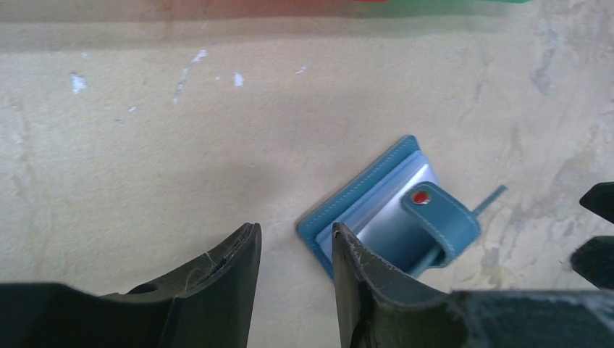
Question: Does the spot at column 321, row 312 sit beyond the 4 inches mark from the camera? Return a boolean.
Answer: True

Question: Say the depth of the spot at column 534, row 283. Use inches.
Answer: 12.4 inches

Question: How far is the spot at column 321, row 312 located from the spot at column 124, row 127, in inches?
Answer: 6.3 inches

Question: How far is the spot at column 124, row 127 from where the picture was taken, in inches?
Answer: 5.7 inches

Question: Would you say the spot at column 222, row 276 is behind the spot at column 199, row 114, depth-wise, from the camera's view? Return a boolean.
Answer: False

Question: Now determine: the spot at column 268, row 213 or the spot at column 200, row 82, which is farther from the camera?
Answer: The spot at column 268, row 213

